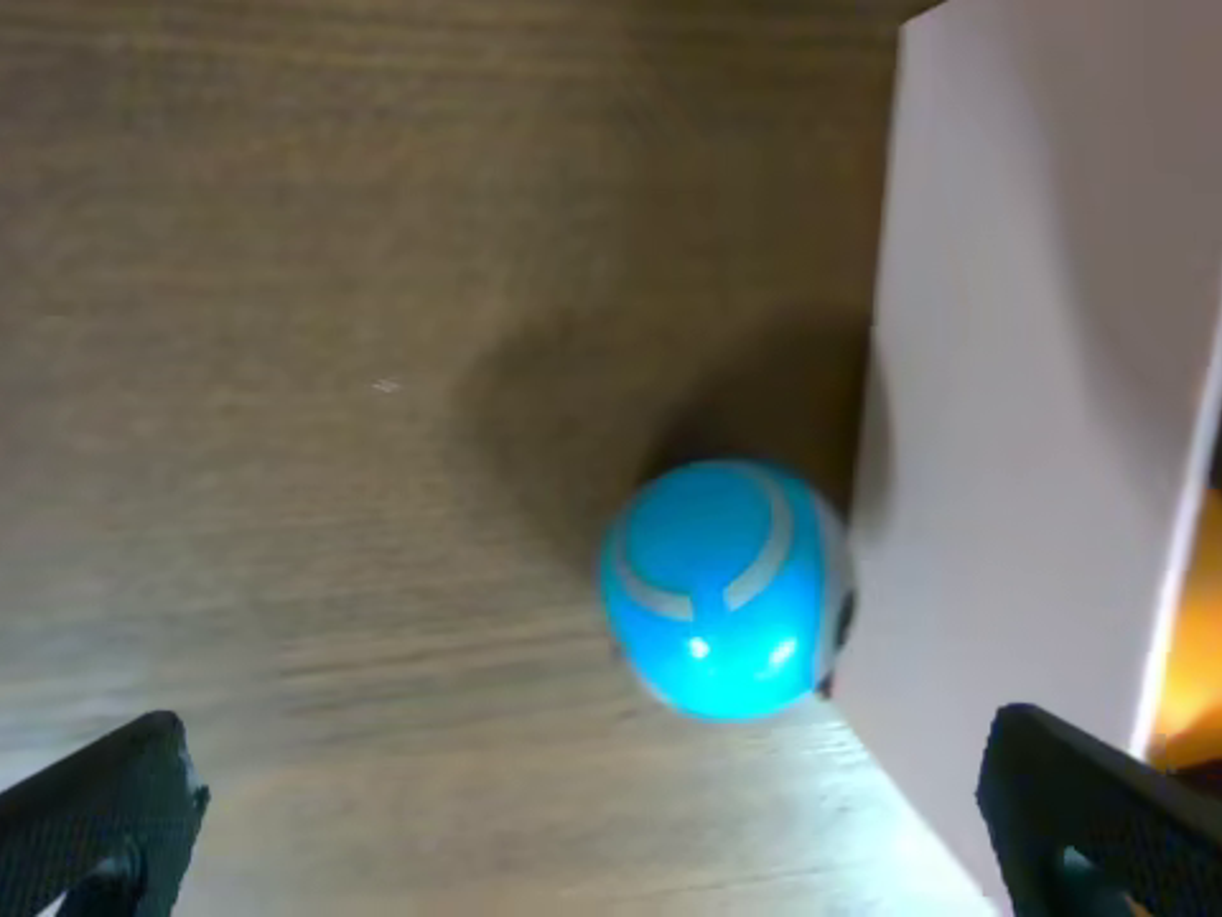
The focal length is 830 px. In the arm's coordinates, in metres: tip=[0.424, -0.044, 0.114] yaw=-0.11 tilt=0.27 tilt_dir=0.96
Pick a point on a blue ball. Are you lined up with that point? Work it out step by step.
Blue ball: at (724, 592)
Spot straight below the gripper: (529, 488)
Offset right in the picture ≈ 0.036 m
Offset up in the picture ≈ -0.009 m
Picture right, in the arm's axes = (cos(yaw), sin(yaw)) = (cos(-0.11), sin(-0.11)) = (0.994, -0.110)
Picture up, in the arm's axes = (-sin(yaw), cos(yaw)) = (0.110, 0.994)
Move = offset right × picture right + offset up × picture up = 0.036 × (0.994, -0.110) + (-0.009) × (0.110, 0.994) = (0.035, -0.013) m
Goal = tip + move = (0.424, -0.044) + (0.035, -0.013) = (0.459, -0.057) m
Length of the move = √(0.035² + (-0.013)²) = 0.037 m
Lined up (within 0.02 m)? 0.037 ≥ 0.02, so no
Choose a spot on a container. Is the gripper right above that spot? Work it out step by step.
Container: at (1032, 383)
Spot straight below the gripper: (529, 488)
Offset right in the picture ≈ 0.090 m
Offset up in the picture ≈ 0.035 m
Picture right, in the arm's axes = (cos(yaw), sin(yaw)) = (cos(-0.11), sin(-0.11)) = (0.994, -0.110)
Picture up, in the arm's axes = (-sin(yaw), cos(yaw)) = (0.110, 0.994)
Move = offset right × picture right + offset up × picture up = 0.090 × (0.994, -0.110) + 0.035 × (0.110, 0.994) = (0.093, 0.025) m
Goal = tip + move = (0.424, -0.044) + (0.093, 0.025) = (0.517, -0.019) m
Length of the move = √(0.093² + 0.025²) = 0.096 m
Lined up (within 0.02 m)? 0.096 ≥ 0.02, so no
